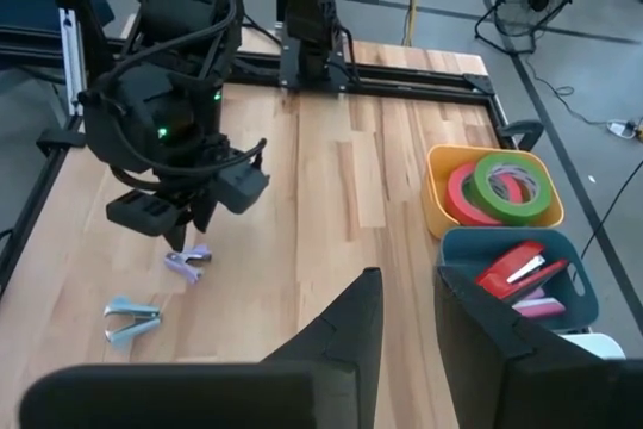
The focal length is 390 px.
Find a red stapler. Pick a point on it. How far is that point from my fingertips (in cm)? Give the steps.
Where the fingertips would meet: pixel (412, 283), depth ≈ 10.9 cm
Red stapler: pixel (517, 274), depth ≈ 51.0 cm
Ahead = object depth − fingertip depth = 51.0 − 10.9 = 40.1 cm
Right of the fingertips ≈ 17.7 cm
Down from the fingertips ≈ 5.7 cm
Straight-line distance = √(ahead² + right² + down²) = √(40.1² + 17.7² + 5.7²) = 44.2 cm
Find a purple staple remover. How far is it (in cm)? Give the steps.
Position in the image: (179, 257)
Opposite edges: (178, 273), (197, 245)
Span in pixels = √((197 − 178)² + (273 − 245)²) = 34 px
True span ≈ 4.1 cm
Depth = focal length × true span / span in pixels = 390 × 4.1 / 34 = 47.0 cm
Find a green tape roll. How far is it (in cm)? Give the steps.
Position in the image: (517, 215)
Opposite edges: (475, 169), (546, 208)
Span in pixels = √((546 − 475)² + (208 − 169)²) = 81 px
True span ≈ 11.9 cm
Depth = focal length × true span / span in pixels = 390 × 11.9 / 81 = 57.3 cm
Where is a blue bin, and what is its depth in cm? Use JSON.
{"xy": [472, 246], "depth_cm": 55.5}
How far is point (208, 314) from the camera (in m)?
0.476
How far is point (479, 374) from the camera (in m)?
0.074
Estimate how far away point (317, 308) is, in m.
0.508
